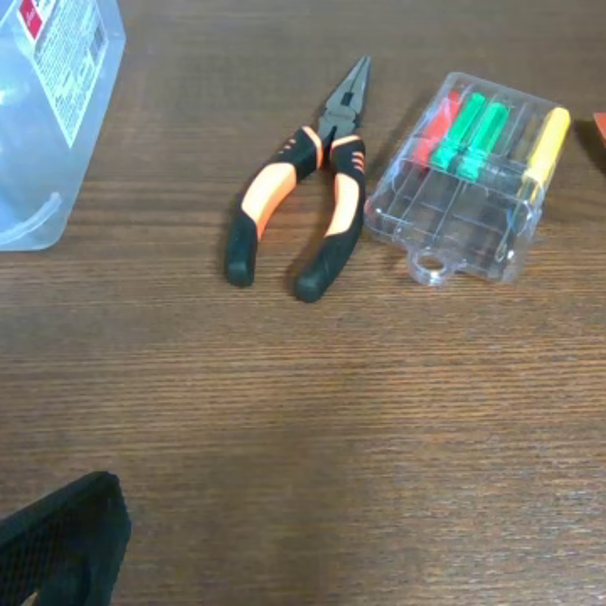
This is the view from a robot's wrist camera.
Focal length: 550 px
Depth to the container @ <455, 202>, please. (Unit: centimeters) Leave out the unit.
26.1

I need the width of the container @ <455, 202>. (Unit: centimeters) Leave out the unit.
7.4

